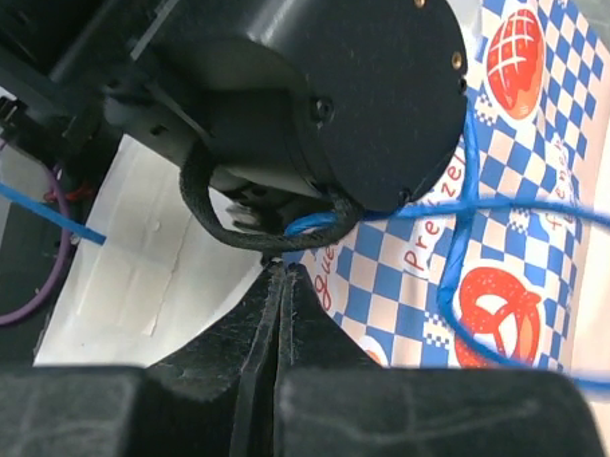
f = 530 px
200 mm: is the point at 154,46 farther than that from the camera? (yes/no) No.
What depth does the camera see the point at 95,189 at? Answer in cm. 47.6 cm.
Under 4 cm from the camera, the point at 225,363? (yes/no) No.
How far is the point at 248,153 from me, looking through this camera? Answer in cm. 14.0 cm.
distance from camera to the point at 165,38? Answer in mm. 125 mm.
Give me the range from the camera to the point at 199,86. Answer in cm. 13.6 cm.
